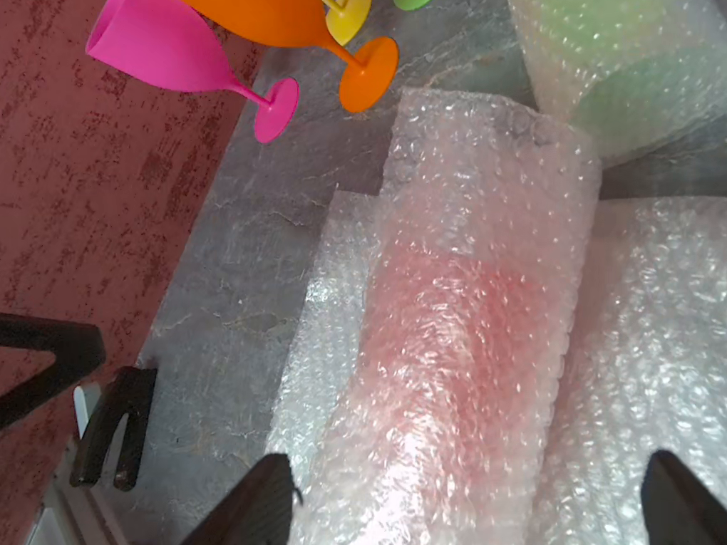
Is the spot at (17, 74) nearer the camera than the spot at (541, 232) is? No.
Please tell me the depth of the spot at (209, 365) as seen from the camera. 19.7 inches.
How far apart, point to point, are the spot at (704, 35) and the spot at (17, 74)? 25.0 inches.
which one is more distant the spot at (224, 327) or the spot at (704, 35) The spot at (224, 327).
